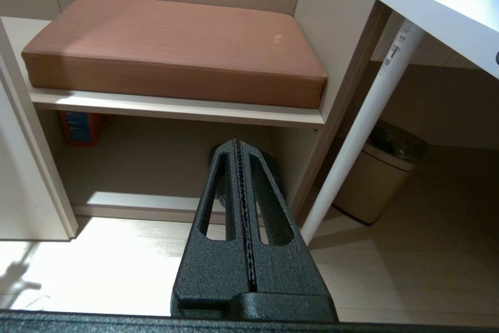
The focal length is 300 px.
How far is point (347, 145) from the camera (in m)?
0.64
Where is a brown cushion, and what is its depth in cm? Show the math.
Position in the image: (174, 51)
Edges: (33, 39), (318, 61)
Size in pixels = √((318 - 33)² + (61 - 39)²) = 286 px
Physical size ≈ 65.8 cm
Distance = focal length · physical size / size in pixels = 300 · 65.8 / 286 = 69.0 cm
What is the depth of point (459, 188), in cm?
116.2
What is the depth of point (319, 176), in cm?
97.4
